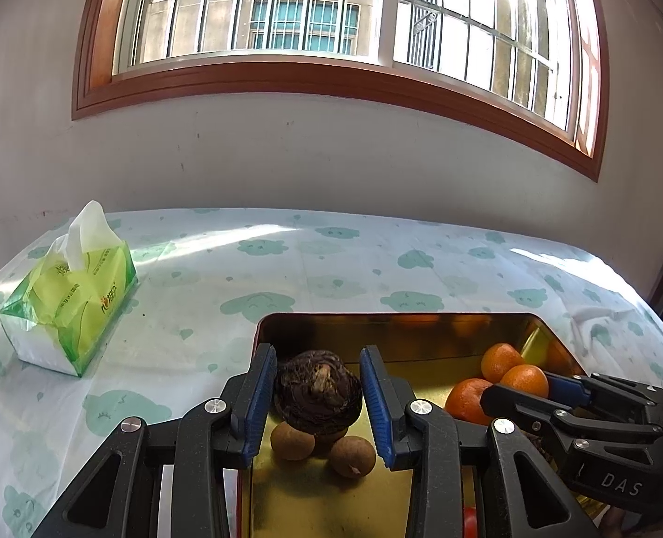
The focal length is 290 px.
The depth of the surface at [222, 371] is 7in.
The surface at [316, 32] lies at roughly 23in from the camera.
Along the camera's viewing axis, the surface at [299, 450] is 5in out.
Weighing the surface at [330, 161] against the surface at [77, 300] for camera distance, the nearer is the surface at [77, 300].
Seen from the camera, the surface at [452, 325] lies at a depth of 8in.
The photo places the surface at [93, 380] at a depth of 6in.
